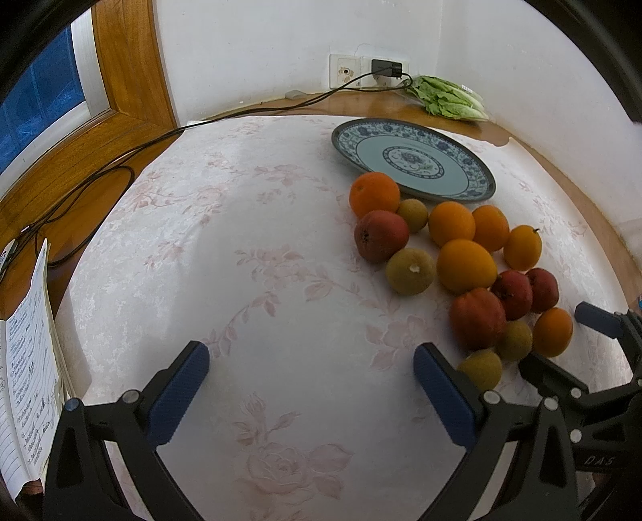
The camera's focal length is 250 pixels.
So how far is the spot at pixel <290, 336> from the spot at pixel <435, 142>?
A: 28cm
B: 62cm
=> A
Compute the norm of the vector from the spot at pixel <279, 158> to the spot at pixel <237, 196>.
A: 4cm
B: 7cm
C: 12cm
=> B
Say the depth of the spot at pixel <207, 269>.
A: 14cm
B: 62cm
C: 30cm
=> A
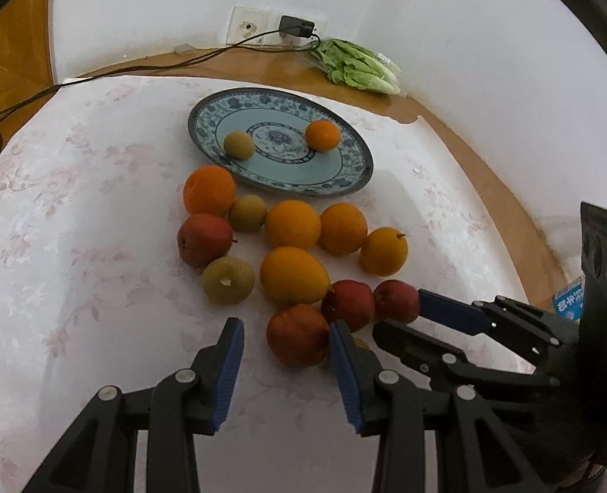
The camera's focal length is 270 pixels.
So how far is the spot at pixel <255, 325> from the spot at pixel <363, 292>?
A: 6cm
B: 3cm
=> A
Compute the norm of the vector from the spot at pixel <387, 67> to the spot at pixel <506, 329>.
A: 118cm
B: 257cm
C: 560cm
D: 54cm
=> D
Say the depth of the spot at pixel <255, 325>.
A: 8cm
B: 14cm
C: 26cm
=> B
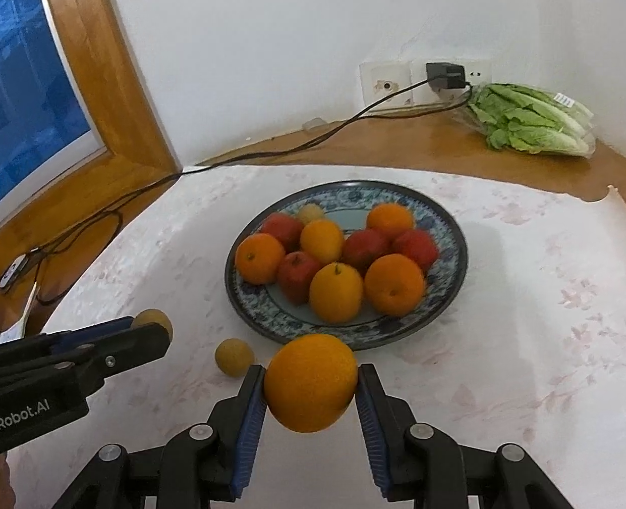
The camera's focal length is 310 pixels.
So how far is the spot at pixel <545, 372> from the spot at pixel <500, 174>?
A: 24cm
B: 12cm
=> A
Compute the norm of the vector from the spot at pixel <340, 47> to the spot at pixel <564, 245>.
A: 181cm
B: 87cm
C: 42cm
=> C
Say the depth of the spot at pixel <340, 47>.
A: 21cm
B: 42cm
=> B
